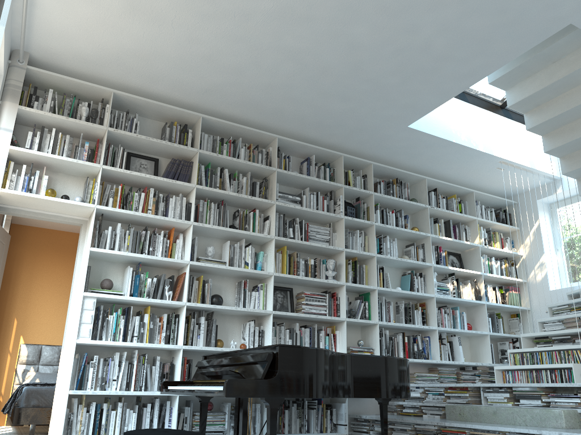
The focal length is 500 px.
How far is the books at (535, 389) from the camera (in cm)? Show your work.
Opposite edges: (512, 389), (553, 389)
True size ≈ 32.6 cm
Size in pixels = 553 − 512 = 41 px
Distance = focal length × true size ÷ size in pixels = 500 × 32.6 ÷ 41 = 397.6 cm
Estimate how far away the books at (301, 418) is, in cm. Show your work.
Opposite edges: (301, 398), (300, 433)
True size ≈ 33.3 cm
Size in pixels = √((301 − 300)² + (433 − 398)²) = 35 px
Distance = focal length × true size ÷ size in pixels = 500 × 33.3 ÷ 35 = 475.7 cm
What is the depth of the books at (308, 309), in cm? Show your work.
Opposite edges: (296, 309), (326, 310)
True size ≈ 31.4 cm
Size in pixels = √((326 − 296)² + (310 − 309)²) = 30 px
Distance = focal length × true size ÷ size in pixels = 500 × 31.4 ÷ 30 = 523.3 cm
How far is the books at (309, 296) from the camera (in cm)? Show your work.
Opposite edges: (295, 296), (326, 297)
True size ≈ 31.9 cm
Size in pixels = √((326 − 295)² + (297 − 296)²) = 31 px
Distance = focal length × true size ÷ size in pixels = 500 × 31.9 ÷ 31 = 514.5 cm
